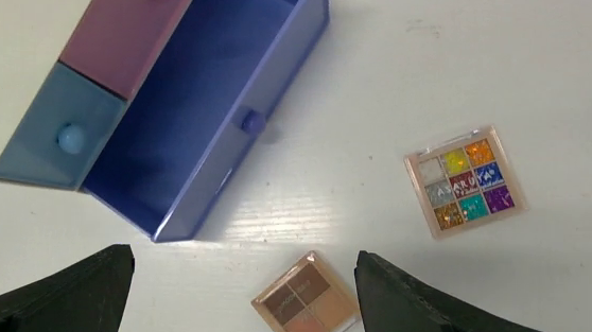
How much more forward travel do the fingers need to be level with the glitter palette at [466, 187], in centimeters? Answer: 14 cm
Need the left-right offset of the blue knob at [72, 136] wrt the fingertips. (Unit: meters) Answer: left 0.11 m
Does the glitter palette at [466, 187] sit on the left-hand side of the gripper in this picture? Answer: no
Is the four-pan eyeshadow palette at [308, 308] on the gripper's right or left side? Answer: right
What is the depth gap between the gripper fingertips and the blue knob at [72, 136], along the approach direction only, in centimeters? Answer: 12 cm
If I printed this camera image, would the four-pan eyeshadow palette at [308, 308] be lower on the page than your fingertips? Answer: yes
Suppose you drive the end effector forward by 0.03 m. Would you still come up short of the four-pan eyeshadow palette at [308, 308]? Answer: yes
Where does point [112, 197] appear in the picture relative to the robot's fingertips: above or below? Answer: above
